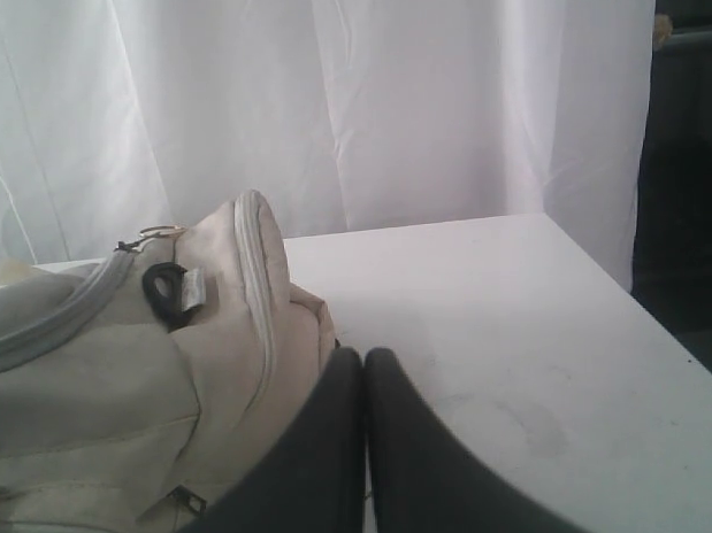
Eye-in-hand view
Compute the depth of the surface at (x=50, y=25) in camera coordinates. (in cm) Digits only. 71.5
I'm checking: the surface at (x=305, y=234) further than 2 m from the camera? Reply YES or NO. NO
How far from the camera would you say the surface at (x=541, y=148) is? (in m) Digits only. 0.756
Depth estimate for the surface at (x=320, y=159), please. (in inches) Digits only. 31.0
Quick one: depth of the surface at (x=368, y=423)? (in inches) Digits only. 3.7
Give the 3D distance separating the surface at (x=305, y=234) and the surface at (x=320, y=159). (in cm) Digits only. 12.1
